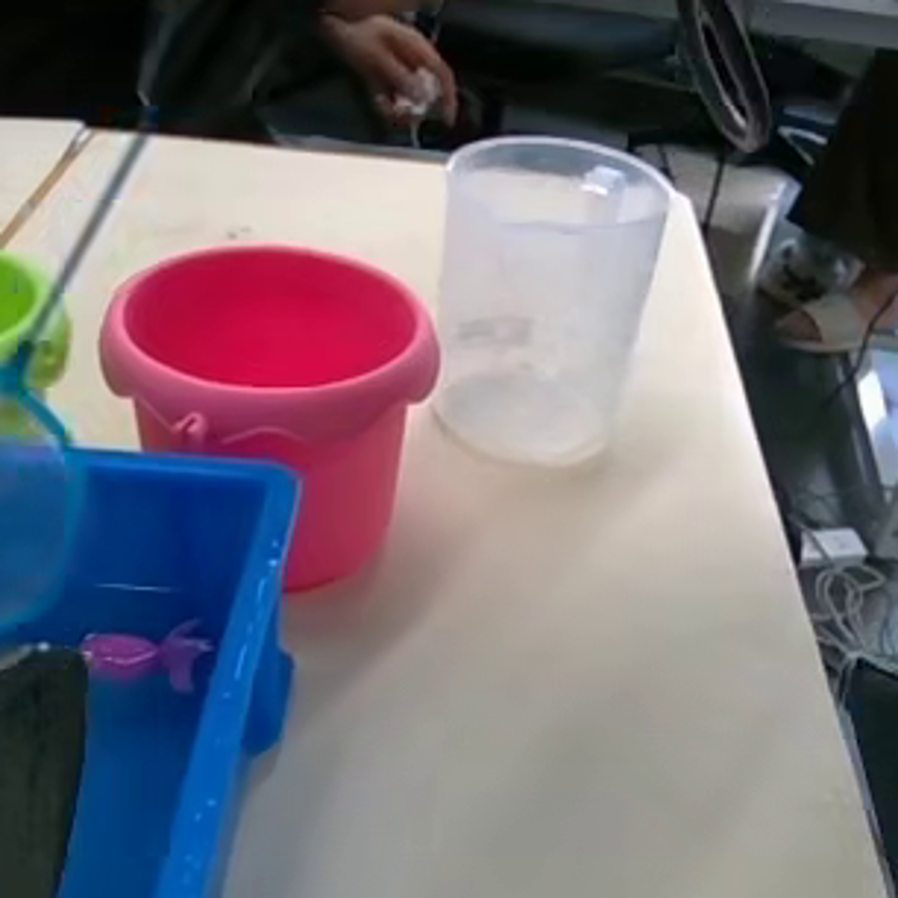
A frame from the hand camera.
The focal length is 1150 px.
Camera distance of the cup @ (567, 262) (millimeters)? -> ~433 mm.
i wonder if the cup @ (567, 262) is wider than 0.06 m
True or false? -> True.
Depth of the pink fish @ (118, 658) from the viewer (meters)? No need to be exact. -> ~0.35 m.
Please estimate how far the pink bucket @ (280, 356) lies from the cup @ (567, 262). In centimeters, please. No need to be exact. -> ~11 cm.
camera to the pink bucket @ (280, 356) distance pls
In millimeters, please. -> ~438 mm.
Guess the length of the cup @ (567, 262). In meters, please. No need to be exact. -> ~0.14 m.
